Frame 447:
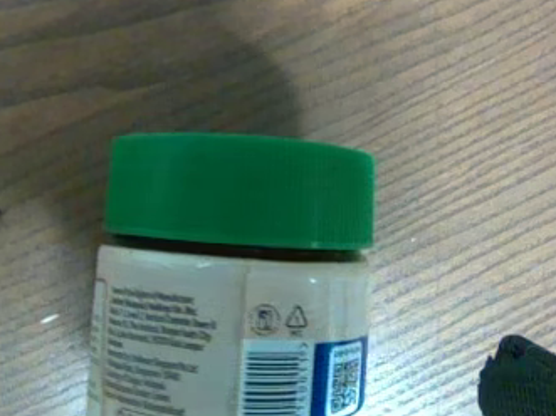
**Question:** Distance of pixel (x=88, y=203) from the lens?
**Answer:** Roughly 16.3 cm.

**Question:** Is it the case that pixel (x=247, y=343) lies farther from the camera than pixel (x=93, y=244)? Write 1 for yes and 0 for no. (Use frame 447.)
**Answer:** 0

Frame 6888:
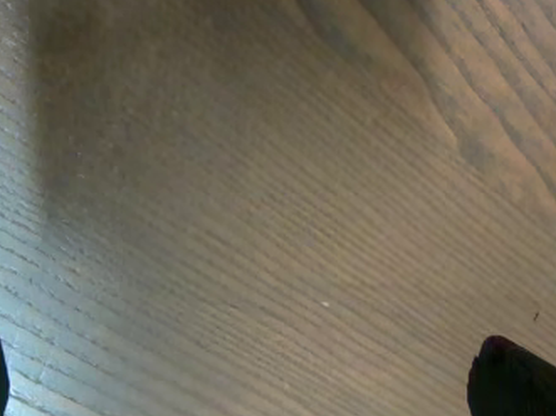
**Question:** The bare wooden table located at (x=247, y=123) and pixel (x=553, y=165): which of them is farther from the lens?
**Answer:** Probably pixel (x=553, y=165).

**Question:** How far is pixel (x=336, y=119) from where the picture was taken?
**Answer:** Approximately 21.0 cm.

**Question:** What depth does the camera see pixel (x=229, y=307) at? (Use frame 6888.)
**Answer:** 21.0 cm or so.

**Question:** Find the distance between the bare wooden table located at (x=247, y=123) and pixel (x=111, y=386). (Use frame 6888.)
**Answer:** Straight line: 10.8 cm.

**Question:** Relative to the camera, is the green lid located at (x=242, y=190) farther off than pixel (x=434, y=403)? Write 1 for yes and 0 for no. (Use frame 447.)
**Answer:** 0

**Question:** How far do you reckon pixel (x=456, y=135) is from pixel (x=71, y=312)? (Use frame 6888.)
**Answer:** Somewhere around 16.8 cm.

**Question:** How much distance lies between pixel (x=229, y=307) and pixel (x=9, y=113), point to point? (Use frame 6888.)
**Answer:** That's roughly 10.5 cm.

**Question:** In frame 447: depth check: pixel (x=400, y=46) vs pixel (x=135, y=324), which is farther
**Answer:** That's pixel (x=400, y=46).

